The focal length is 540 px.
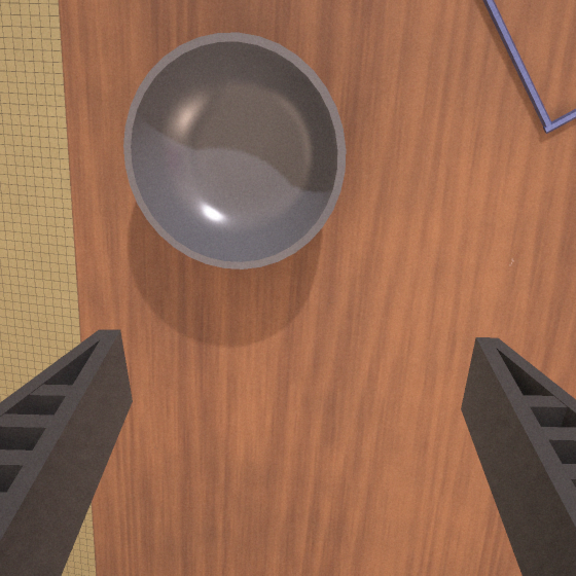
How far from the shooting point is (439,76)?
209 mm

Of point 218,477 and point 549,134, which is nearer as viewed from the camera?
point 549,134

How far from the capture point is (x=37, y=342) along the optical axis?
55.07 inches

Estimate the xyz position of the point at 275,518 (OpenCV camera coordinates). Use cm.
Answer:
(-0.7, 12.2, 28.4)

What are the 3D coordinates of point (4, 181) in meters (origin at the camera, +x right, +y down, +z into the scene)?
(-0.679, -0.255, 1.284)

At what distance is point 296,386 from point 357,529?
0.278ft

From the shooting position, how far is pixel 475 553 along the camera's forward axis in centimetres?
26.7

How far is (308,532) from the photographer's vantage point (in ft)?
0.926

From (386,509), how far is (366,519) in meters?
0.012

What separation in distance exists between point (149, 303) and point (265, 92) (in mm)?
114

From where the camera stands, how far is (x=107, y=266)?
0.851 ft

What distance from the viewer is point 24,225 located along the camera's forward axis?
130.9 cm

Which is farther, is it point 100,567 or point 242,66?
point 100,567

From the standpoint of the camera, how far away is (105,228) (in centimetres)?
25.4

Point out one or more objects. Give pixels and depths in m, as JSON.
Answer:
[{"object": "bowl", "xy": [235, 150], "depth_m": 0.228}, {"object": "hex key", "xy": [524, 72], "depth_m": 0.201}]

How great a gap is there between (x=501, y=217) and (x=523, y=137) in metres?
0.032

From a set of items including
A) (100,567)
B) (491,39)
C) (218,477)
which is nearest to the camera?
(491,39)

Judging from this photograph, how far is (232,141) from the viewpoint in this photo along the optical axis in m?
0.227
